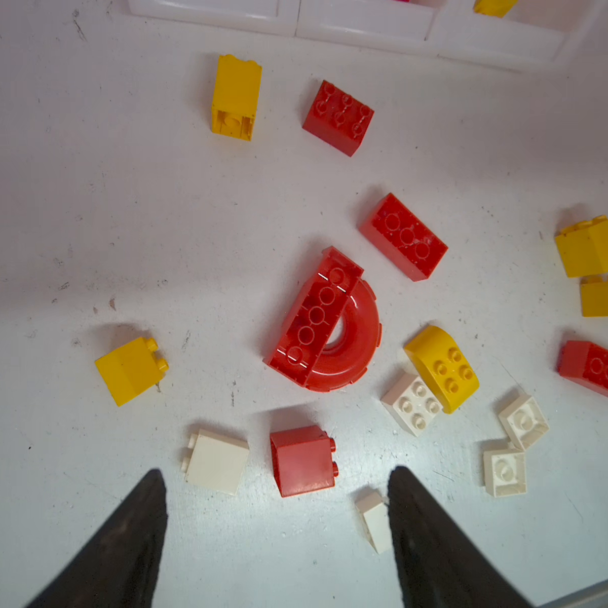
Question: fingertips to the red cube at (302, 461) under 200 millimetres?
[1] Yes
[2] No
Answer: [1]

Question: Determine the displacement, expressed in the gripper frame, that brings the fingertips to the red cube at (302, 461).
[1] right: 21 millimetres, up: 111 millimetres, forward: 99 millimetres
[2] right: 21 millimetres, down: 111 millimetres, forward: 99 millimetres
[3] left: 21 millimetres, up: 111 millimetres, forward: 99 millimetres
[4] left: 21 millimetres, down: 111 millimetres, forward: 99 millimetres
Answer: [2]

